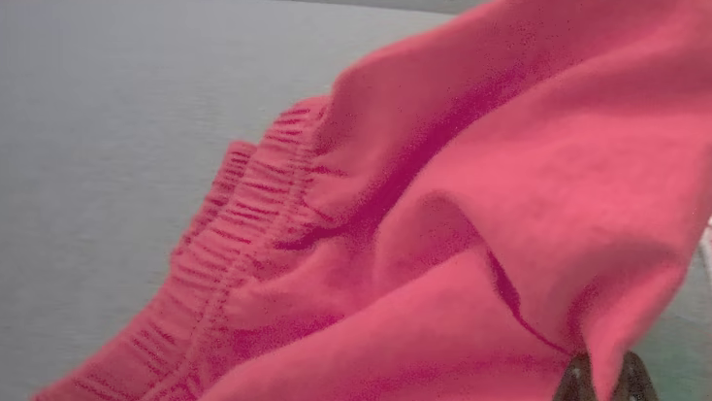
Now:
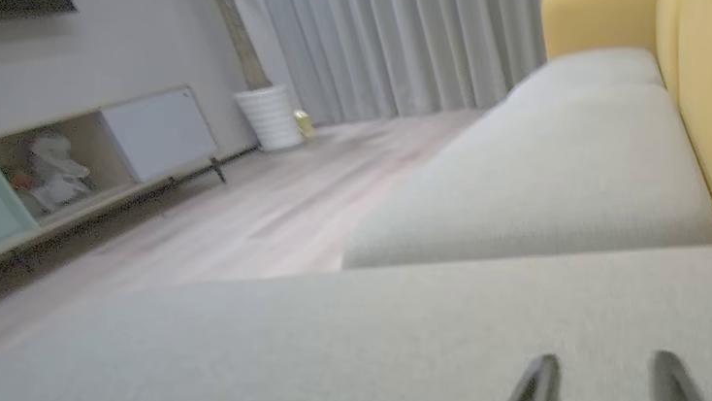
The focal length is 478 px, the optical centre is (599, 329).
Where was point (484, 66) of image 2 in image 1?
out of view
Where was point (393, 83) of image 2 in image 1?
out of view
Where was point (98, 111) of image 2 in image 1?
out of view
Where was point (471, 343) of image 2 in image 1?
hidden
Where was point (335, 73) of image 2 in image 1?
out of view
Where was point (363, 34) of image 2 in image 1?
out of view
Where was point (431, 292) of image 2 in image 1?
[276, 50]
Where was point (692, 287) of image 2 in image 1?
hidden
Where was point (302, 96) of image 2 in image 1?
out of view
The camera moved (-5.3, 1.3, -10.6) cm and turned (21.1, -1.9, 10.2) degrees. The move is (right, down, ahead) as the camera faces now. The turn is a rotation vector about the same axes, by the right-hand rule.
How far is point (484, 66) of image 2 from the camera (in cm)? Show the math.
Match in image 1: out of view, so can't triangulate
Depth ~ 346.9 cm
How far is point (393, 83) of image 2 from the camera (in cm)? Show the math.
Match in image 1: out of view, so can't triangulate
Depth ~ 355.5 cm
